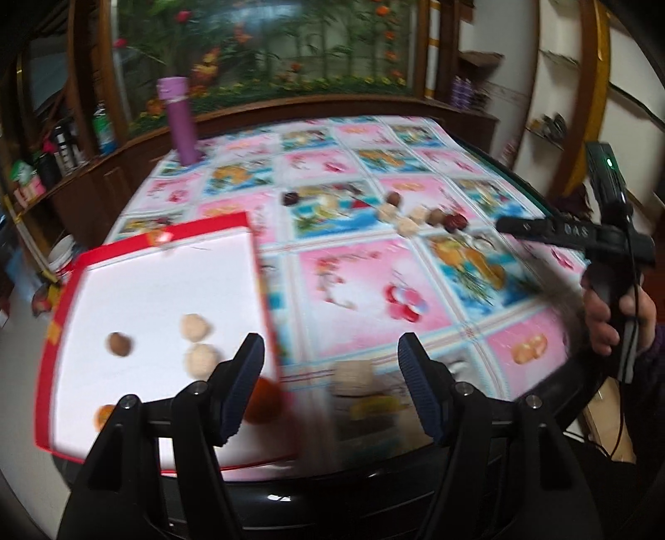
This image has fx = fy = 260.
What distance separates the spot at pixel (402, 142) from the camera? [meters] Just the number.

0.537

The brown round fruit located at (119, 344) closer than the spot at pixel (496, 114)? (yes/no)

Yes

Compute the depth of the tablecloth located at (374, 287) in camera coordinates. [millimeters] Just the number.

240

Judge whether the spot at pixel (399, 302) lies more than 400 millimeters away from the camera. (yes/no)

No

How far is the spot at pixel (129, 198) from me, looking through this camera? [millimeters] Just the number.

1117

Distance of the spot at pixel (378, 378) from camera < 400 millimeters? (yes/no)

Yes

